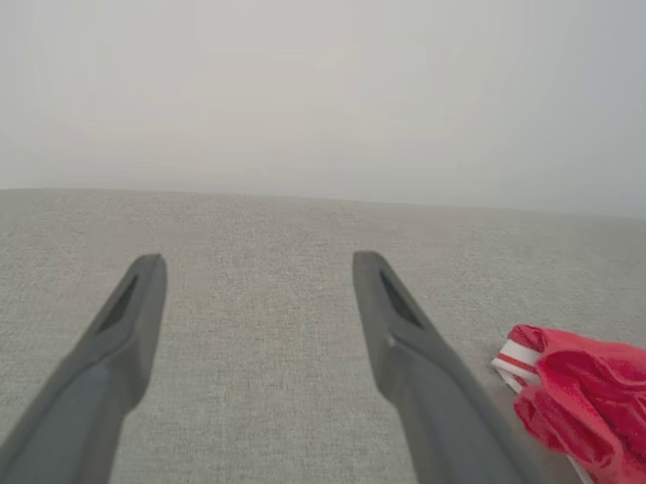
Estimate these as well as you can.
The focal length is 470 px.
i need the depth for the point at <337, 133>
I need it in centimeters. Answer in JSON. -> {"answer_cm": 61.5}
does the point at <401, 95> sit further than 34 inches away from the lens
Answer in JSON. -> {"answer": false}
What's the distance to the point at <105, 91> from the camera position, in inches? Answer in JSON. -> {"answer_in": 21.0}
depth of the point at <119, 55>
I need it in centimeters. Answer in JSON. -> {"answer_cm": 51.5}
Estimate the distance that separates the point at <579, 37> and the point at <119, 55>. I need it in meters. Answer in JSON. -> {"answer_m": 0.577}
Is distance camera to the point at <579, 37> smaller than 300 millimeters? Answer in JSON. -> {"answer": false}
